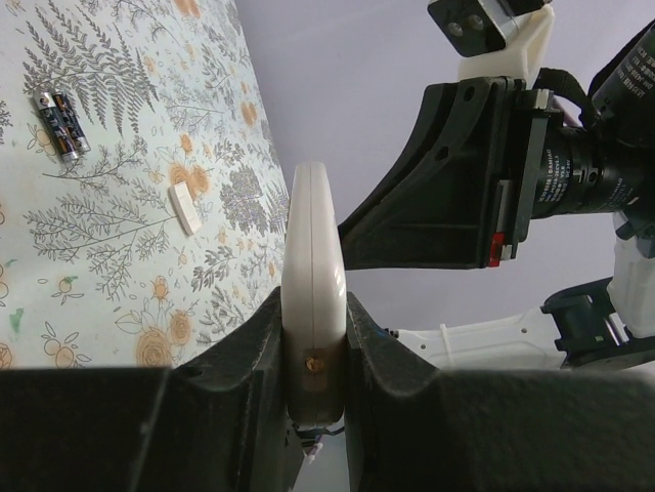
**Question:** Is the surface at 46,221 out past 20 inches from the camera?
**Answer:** nope

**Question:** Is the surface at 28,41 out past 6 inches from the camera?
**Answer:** yep

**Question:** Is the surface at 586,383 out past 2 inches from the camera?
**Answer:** nope

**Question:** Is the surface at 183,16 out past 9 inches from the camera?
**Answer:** yep

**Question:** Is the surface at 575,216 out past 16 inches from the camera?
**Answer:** yep

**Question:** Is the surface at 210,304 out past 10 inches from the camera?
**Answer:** yep

